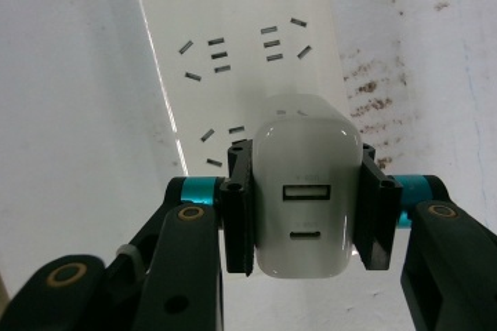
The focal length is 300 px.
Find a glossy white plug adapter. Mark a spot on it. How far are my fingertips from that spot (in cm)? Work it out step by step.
Where the fingertips would meet: pixel (292, 182), depth: about 11.2 cm
Glossy white plug adapter: pixel (307, 141), depth: about 8.7 cm
Forward = object depth - fingertip depth = 8.7 - 11.2 = -2.5 cm
Right of the fingertips: about 0.2 cm
Down from the fingertips: about -1.3 cm
Straight-line distance = sqrt(forward^2 + right^2 + down^2) = sqrt((-2.5)^2 + 0.2^2 + (-1.3)^2) = 2.8 cm
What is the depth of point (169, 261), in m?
0.058
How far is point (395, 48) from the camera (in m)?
0.169
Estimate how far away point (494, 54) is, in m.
0.172
